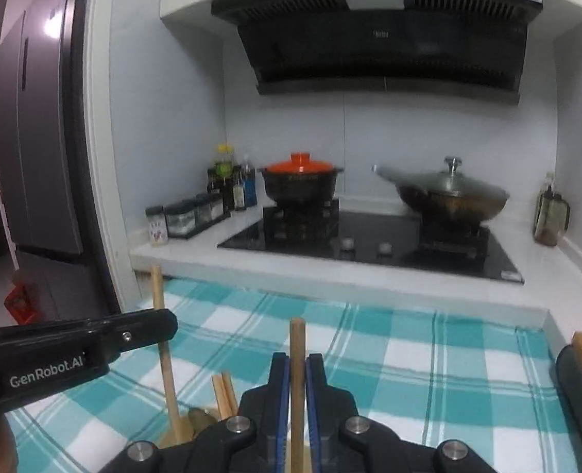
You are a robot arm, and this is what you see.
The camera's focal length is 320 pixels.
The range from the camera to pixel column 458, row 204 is 0.642m.
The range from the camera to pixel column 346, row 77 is 0.913m.
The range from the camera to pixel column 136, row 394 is 0.390m.
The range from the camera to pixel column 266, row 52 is 0.903m.
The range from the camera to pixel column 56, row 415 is 0.324m.
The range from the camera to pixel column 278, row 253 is 0.745m.
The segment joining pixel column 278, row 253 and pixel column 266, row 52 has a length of 0.661m.
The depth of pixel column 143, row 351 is 0.492m.
